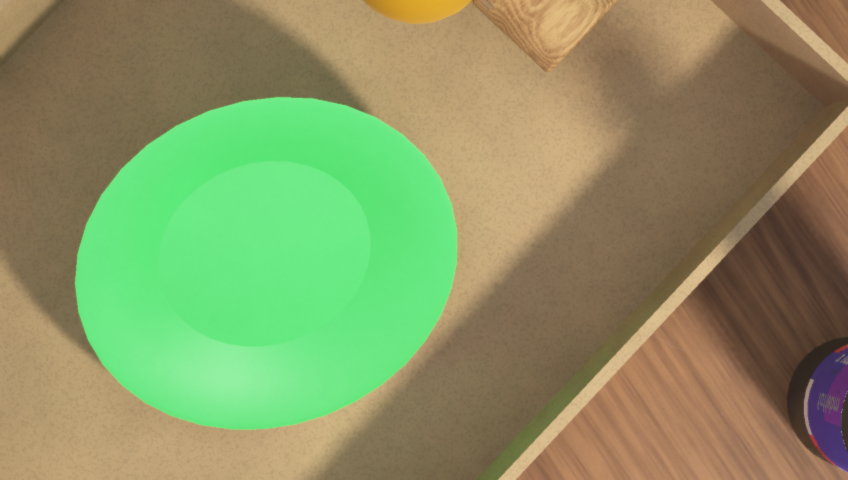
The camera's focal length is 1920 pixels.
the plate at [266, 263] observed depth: 847 millimetres
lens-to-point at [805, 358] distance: 880 millimetres
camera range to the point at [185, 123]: 788 millimetres
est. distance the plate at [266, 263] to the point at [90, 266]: 80 millimetres
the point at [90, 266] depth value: 812 millimetres
